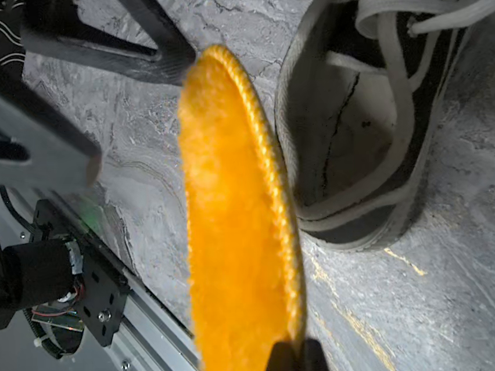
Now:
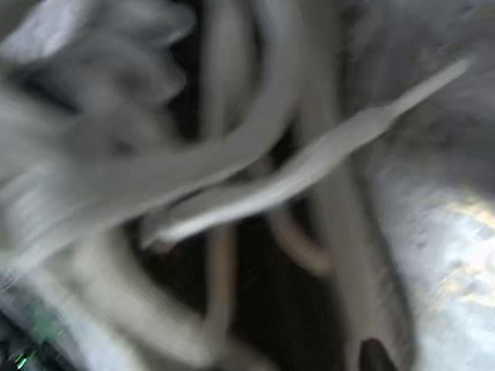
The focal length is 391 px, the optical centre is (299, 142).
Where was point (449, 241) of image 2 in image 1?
[486, 170]
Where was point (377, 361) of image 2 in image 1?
on the gripper
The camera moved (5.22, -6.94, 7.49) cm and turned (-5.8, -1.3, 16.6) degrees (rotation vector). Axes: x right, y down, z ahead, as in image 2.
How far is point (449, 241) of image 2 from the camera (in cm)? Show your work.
Match in image 1: (486, 170)
Lens distortion: small, but non-square pixels can throw off triangulation
Depth by eye ~ 13.6 cm
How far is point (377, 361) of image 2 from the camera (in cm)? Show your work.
Match in image 1: it moves with the camera, so can't triangulate
Depth by eye ~ 8.4 cm
